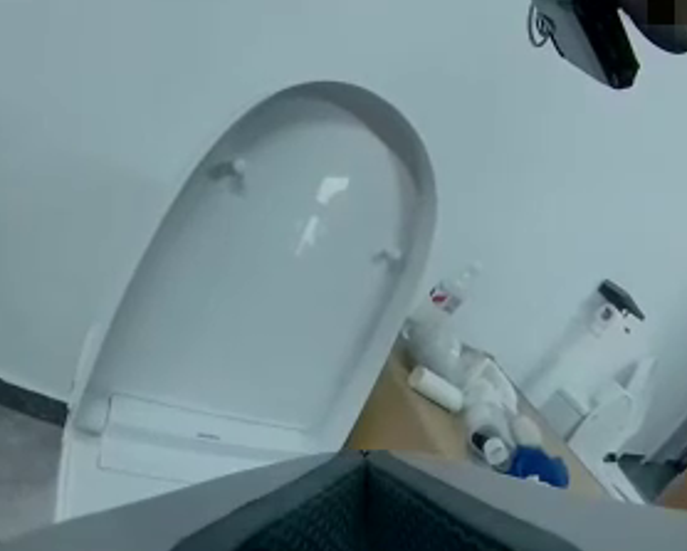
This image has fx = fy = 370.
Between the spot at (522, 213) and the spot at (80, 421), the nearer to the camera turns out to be the spot at (80, 421).
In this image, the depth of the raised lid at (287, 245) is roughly 46.8 centimeters.
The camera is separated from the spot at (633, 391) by 139.2 centimeters.
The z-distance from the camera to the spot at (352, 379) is 55.3 centimeters.
